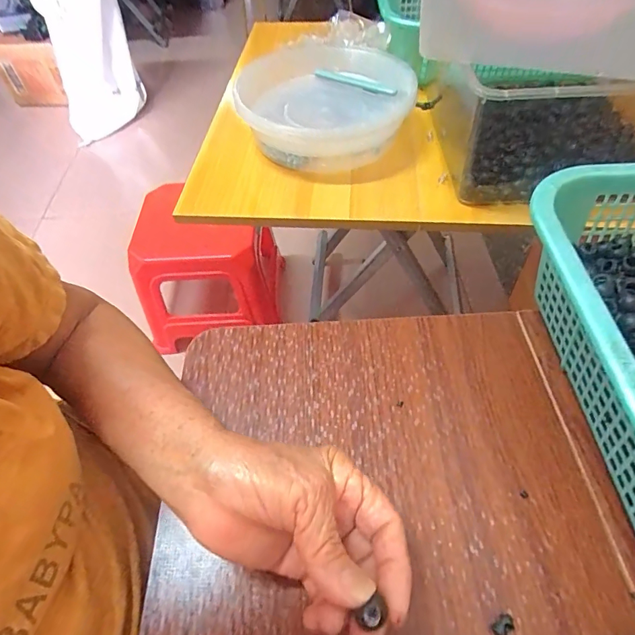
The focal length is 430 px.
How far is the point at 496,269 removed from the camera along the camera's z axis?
3.924ft

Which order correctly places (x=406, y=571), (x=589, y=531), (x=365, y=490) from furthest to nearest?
(x=589, y=531), (x=365, y=490), (x=406, y=571)

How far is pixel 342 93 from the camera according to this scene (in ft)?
2.024

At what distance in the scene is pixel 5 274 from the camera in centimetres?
24.4

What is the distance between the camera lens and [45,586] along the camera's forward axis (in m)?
0.223

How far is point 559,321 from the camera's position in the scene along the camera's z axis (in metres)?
0.320

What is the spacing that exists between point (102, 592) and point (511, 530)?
253mm

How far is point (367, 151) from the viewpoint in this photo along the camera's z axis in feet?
1.796

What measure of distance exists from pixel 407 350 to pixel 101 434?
0.232 metres

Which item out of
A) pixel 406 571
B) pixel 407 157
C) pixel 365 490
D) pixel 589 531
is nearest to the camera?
pixel 406 571

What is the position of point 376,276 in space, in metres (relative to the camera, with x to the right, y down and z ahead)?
(0.139, -0.096, 1.015)

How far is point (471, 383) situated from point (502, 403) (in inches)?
0.99

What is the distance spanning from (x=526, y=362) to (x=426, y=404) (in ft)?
0.292

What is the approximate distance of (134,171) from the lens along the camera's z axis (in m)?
1.691

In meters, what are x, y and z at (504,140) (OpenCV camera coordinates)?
(0.235, -0.222, 0.539)

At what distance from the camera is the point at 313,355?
14.04 inches

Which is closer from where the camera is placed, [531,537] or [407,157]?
[531,537]

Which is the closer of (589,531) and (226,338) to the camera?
(589,531)

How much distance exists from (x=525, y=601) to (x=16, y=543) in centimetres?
27.8

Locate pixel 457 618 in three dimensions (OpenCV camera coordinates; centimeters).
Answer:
(8.1, 17.4, 24.8)

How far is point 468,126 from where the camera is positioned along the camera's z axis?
1.943 feet

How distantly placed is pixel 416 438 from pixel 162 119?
6.319 feet

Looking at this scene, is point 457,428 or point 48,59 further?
point 48,59
